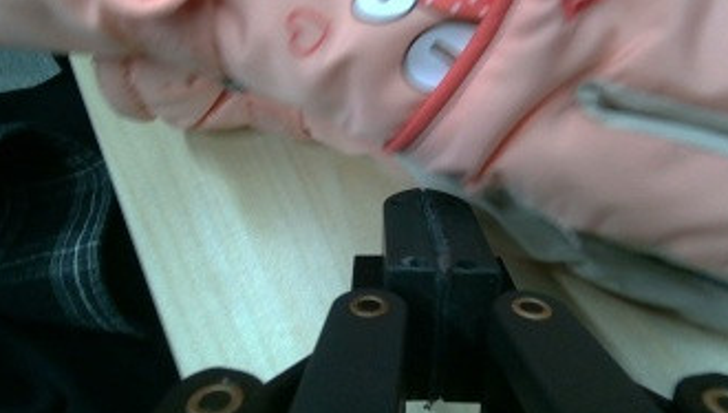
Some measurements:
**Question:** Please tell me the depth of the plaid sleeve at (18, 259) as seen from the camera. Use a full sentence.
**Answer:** The camera is separated from the plaid sleeve at (18, 259) by 21.1 cm.

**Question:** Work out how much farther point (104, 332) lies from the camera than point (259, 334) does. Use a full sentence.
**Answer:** Along the viewing axis, point (104, 332) lies beyond point (259, 334) by 9.1 cm.

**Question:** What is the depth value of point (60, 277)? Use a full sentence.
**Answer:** The distance from the camera to point (60, 277) is 20.6 cm.

